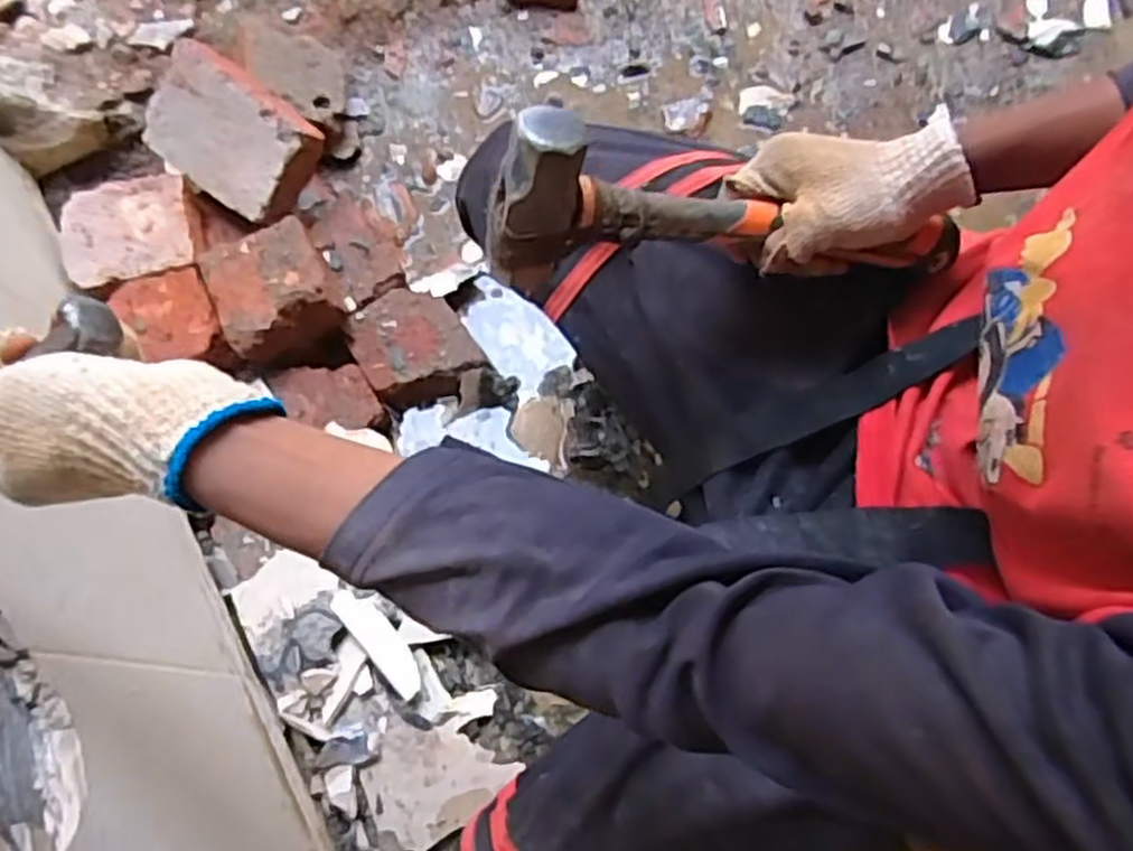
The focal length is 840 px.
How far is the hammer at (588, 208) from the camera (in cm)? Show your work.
Edges: (509, 132), (950, 258)
Physical size across the view: about 26.2 cm
Size in the image = sqrt((950 - 509)^2 + (258 - 132)^2) = 459 px
Distance = focal length * physical size / size in the image = 840 * 26.2 / 459 = 47.9 cm
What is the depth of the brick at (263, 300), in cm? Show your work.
Edges: (248, 234), (303, 361)
Physical size across the view: about 13.3 cm
Size in the image = sqrt((303 - 248)^2 + (361 - 234)^2) = 138 px
Distance = focal length * physical size / size in the image = 840 * 13.3 / 138 = 81.0 cm
